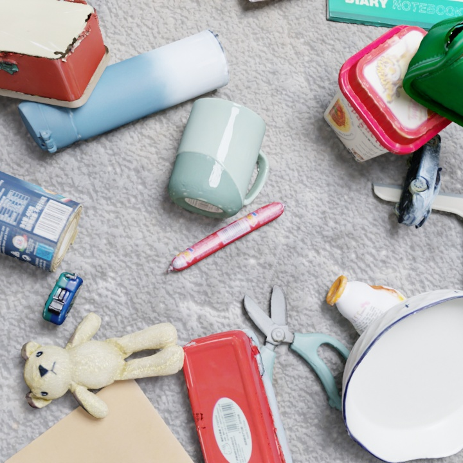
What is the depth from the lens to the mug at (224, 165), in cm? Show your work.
Edge pixels: (239, 104), (205, 216)
True span across the view ~ 12.5 cm
Span in the image = sqrt((239 - 205)**2 + (216 - 104)**2) = 117 px
Focal length ~ 590 px
Depth = focal length * true span / span in the image = 590 * 12.5 / 117 = 63.0 cm
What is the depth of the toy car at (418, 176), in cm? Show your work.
Edge pixels: (436, 135), (409, 226)
True span across the view ~ 10.7 cm
Span in the image = sqrt((436 - 409)**2 + (226 - 135)**2) = 95 px
Depth = focal length * true span / span in the image = 590 * 10.7 / 95 = 66.5 cm
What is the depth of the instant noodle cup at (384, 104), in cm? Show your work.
Edge pixels: (325, 111), (419, 44)
True span across the view ~ 12.7 cm
Span in the image = sqrt((419 - 325)**2 + (111 - 44)**2) = 115 px
Depth = focal length * true span / span in the image = 590 * 12.7 / 115 = 65.2 cm
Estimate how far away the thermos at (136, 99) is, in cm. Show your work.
Edge pixels: (27, 130), (224, 54)
True span across the view ~ 22.4 cm
Span in the image = sqrt((224 - 27)**2 + (130 - 54)**2) = 211 px
Depth = focal length * true span / span in the image = 590 * 22.4 / 211 = 62.6 cm
